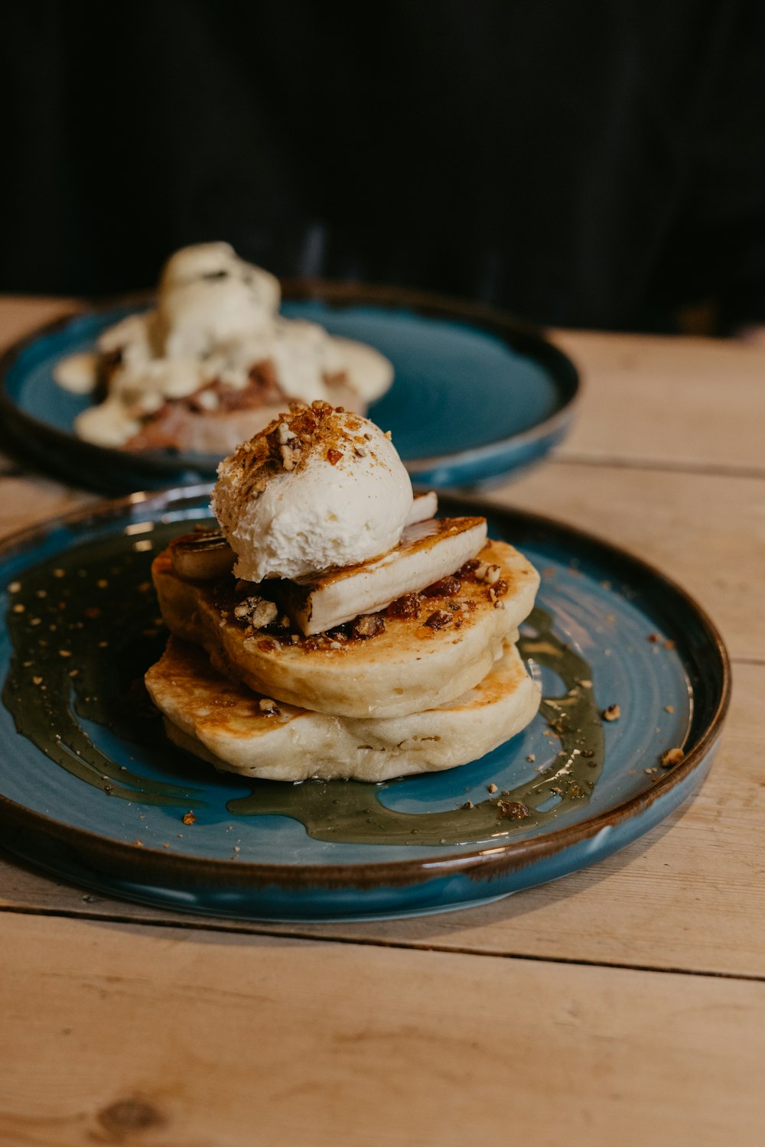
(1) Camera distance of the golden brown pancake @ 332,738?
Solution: 51.9 cm
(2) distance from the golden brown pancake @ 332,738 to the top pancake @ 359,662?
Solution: 2.6 cm
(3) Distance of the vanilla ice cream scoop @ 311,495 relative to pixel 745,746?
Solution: 17.8 cm
